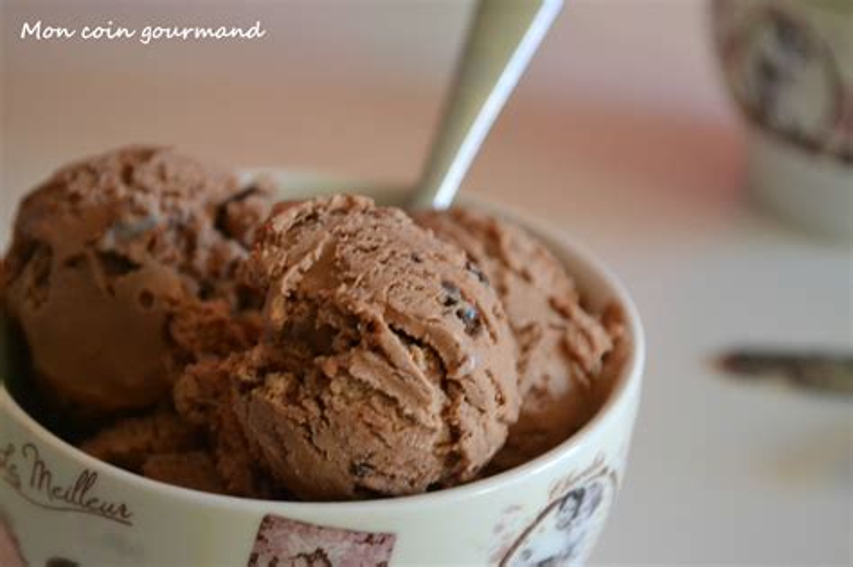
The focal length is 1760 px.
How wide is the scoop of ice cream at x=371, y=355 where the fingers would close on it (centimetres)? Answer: 5.2
